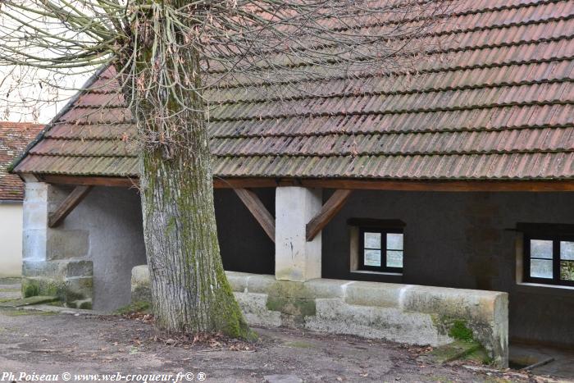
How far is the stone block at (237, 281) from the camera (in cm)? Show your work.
Endpoints: (226, 274), (250, 274)
Physical size ~ 28.5 cm
Size in the image = 250 - 226 = 24 px
Focal length ~ 760 px
Distance = focal length * physical size / size in the image = 760 * 28.5 / 24 = 902.5 cm
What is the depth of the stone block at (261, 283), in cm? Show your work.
Endpoints: (247, 280), (275, 283)
Physical size ~ 31.9 cm
Size in the image = sqrt((275 - 247)**2 + (283 - 280)**2) = 28 px
Distance = focal length * physical size / size in the image = 760 * 31.9 / 28 = 865.9 cm
